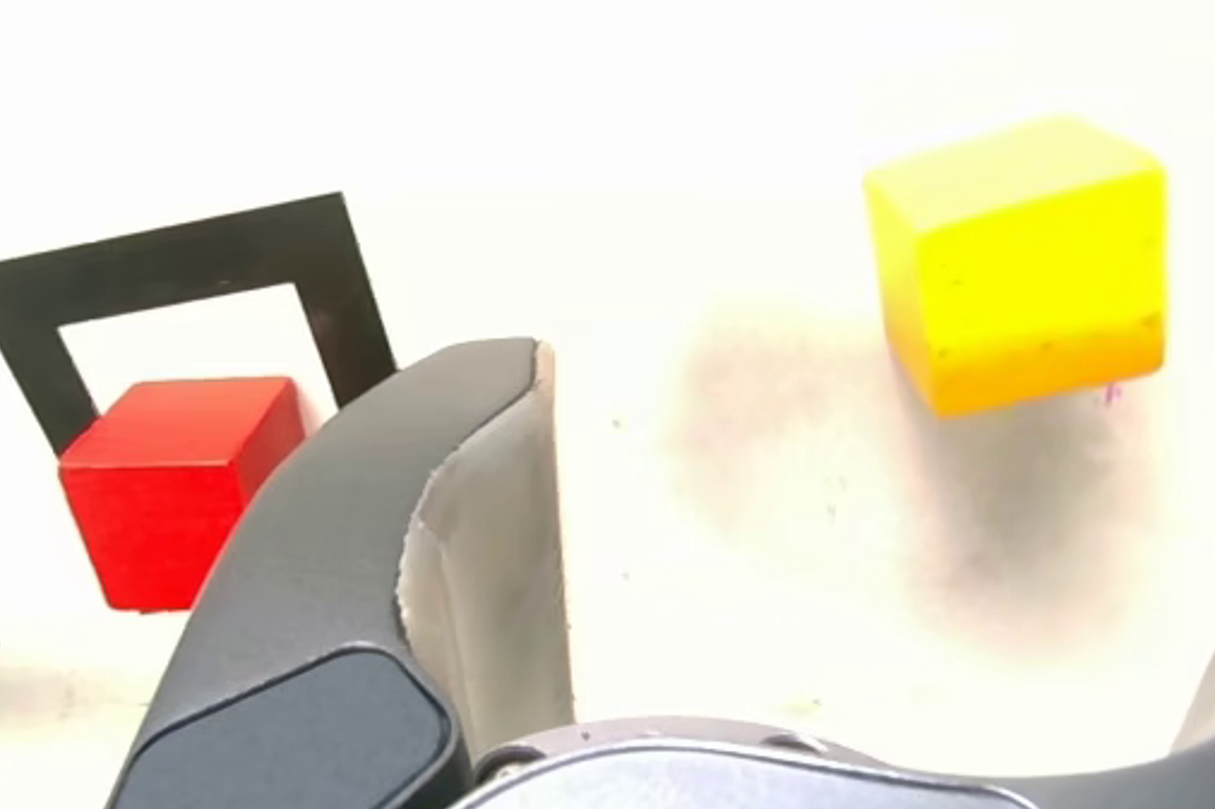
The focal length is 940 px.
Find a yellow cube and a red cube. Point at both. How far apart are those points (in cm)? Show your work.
Yellow cube: at (1019, 241), depth ~ 16.0 cm
Red cube: at (159, 481), depth ~ 19.7 cm
Gap in the image plane ~ 16.8 cm
Depth gap = 19.7 - 16.0 = 3.7 cm
Distance = sqrt(gap in the image plane**2 + depth gap**2) = sqrt(16.8**2 + 3.7**2) = 17.2 cm
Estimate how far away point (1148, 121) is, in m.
0.185
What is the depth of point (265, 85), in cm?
19.5
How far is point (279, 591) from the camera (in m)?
0.078
